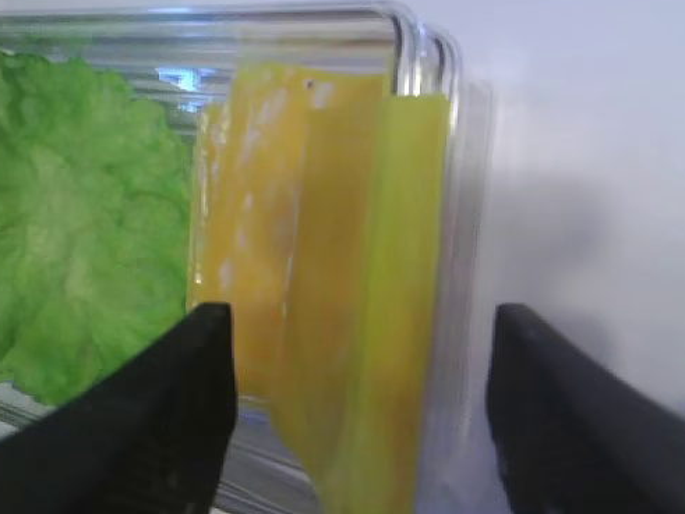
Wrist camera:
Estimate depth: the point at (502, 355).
roughly 11.0 cm
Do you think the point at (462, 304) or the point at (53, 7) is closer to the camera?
the point at (462, 304)
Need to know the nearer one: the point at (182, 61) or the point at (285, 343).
the point at (285, 343)
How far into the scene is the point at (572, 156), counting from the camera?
roughly 19.0 cm
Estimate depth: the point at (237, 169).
roughly 20.1 cm
